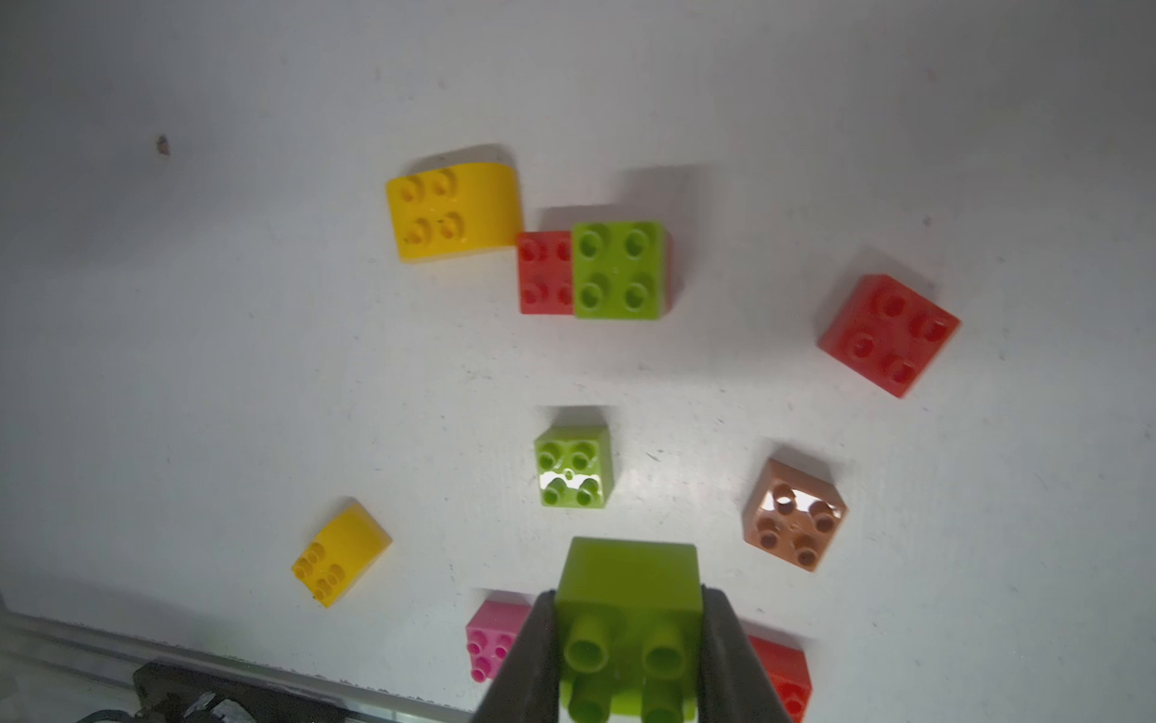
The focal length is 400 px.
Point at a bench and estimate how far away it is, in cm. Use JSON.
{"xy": [188, 375], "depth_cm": 24.8}
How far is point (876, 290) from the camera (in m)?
0.143
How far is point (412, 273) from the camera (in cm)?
20.1
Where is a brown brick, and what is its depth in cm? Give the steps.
Position in the image: (796, 513)
Opposite edges: (774, 555), (812, 476)
Size in pixels = sqrt((812 - 774)**2 + (555 - 476)**2) = 88 px
Physical size ~ 3.5 cm
Depth = focal length * physical size / size in pixels = 400 * 3.5 / 88 = 15.9 cm
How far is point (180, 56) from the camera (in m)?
0.204
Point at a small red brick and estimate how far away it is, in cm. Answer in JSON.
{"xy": [892, 335], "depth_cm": 14.5}
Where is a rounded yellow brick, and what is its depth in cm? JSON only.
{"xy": [450, 209], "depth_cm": 17.1}
